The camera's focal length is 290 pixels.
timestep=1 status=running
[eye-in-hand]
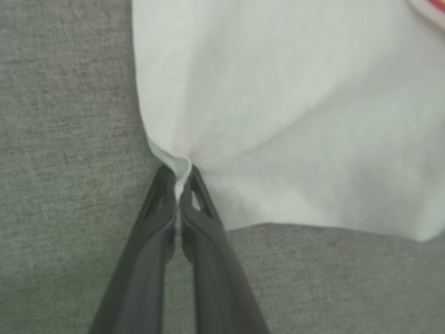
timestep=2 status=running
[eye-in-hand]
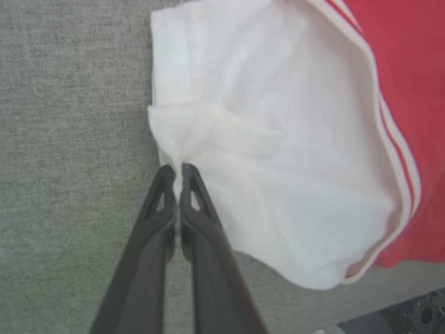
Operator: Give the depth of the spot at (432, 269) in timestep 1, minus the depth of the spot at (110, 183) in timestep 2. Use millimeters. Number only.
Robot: 29
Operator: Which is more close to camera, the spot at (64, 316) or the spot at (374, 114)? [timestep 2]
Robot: spot at (64, 316)
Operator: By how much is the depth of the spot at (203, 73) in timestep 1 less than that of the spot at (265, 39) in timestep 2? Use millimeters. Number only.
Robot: 33
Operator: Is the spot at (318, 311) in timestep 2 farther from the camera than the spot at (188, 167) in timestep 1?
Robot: yes
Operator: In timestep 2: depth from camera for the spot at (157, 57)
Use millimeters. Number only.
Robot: 103
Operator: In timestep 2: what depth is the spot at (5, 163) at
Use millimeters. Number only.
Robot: 87
